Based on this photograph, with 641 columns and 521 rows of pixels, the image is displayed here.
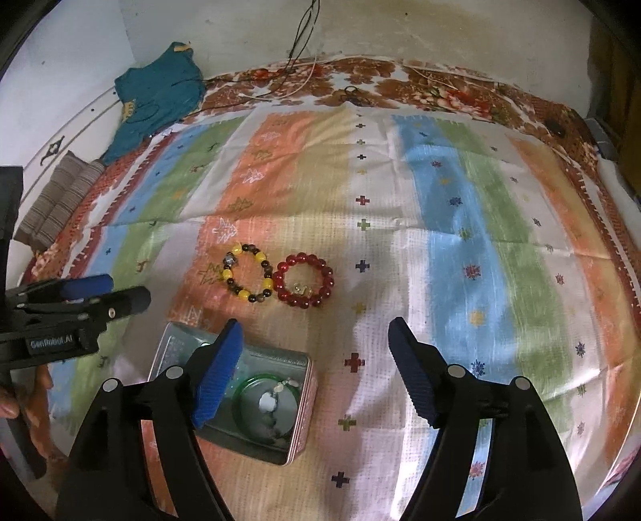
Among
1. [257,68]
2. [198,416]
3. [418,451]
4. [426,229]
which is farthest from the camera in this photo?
[257,68]

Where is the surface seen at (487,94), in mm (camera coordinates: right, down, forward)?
(559, -559, 531)

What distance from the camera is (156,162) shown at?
0.501 m

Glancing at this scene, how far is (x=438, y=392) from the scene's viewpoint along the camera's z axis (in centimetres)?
6.8

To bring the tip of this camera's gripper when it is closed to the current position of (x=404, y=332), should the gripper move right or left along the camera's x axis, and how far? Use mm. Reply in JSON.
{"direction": "right", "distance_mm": 36}

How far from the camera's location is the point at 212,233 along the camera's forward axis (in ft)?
1.095

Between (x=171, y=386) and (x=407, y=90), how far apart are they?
82.5 cm

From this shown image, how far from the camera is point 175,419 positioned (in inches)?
2.03

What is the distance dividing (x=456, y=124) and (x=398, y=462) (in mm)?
679

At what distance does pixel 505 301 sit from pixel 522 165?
39.4cm

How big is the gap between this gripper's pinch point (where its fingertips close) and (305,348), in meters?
0.127

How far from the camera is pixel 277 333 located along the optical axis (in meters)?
0.256

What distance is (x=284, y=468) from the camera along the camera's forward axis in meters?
0.167

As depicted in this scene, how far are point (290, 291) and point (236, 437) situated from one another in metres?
0.175

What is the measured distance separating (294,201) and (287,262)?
0.343ft

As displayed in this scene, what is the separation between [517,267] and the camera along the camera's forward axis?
0.860 ft

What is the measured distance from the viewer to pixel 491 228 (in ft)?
0.981

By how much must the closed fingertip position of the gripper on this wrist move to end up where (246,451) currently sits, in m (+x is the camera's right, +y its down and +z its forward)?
(-0.057, 0.109, 0.012)

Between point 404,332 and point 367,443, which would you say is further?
point 367,443

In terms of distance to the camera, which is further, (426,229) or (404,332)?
(426,229)

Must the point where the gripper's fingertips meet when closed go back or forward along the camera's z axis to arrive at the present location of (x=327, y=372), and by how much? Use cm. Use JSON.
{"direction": "forward", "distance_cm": 9.3}

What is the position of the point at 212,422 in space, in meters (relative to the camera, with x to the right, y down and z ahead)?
(-0.111, 0.166, 0.198)

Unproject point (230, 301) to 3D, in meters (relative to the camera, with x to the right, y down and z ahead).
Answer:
(-0.107, 0.047, 0.280)

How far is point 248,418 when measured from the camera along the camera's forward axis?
0.201 m

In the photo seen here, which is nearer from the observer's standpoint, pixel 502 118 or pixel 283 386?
pixel 283 386

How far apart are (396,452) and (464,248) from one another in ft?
0.824

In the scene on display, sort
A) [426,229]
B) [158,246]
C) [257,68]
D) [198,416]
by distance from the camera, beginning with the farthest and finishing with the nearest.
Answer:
[257,68]
[158,246]
[426,229]
[198,416]
